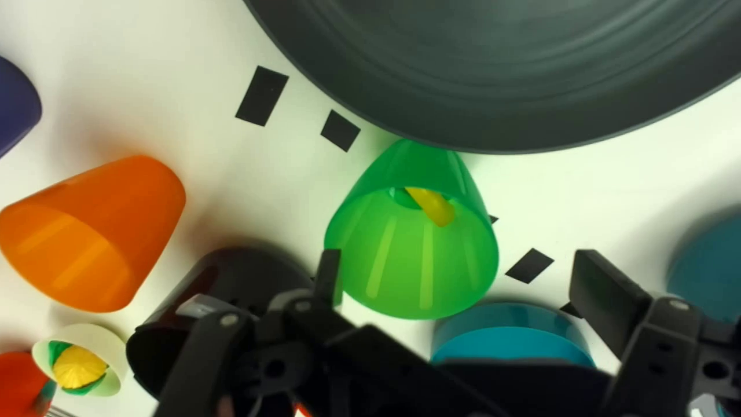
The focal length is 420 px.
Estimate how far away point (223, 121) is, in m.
0.258
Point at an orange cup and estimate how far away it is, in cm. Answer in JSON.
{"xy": [129, 214], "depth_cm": 23.6}
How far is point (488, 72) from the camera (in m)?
0.209
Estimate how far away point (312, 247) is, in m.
0.303
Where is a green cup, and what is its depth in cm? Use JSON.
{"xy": [404, 260], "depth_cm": 24.0}
